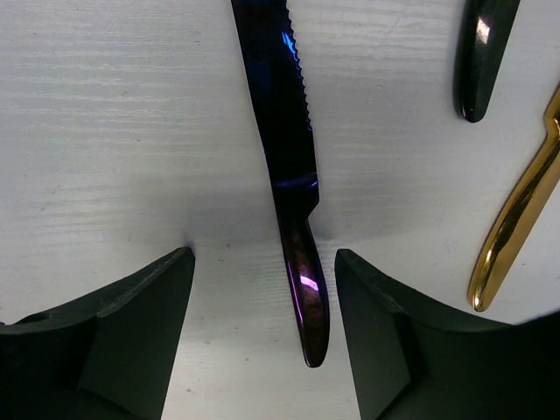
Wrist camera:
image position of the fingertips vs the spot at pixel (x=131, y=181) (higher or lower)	lower
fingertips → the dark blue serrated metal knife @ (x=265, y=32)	8.6 cm
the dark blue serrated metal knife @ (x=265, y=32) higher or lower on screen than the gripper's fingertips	higher
